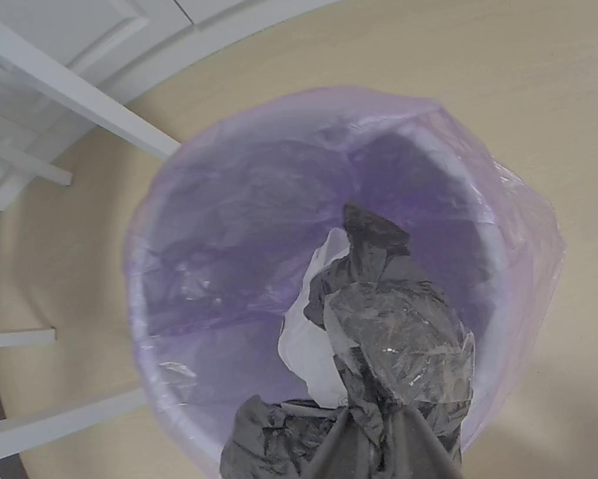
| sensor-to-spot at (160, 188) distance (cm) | 20.0 |
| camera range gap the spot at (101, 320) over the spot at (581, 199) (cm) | 23.5 |
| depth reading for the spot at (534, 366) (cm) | 29.6 |
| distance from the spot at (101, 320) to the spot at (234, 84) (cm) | 48.7 |
